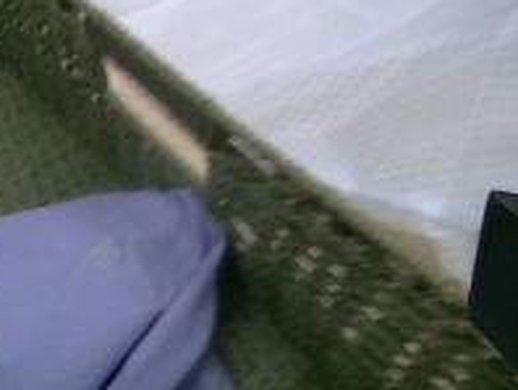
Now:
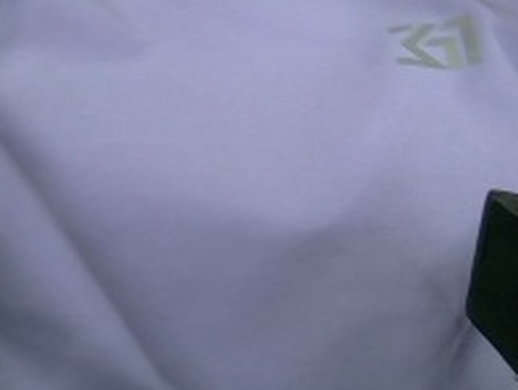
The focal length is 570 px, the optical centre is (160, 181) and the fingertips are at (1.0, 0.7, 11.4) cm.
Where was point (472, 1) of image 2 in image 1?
[130, 226]
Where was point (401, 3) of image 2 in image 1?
[98, 229]
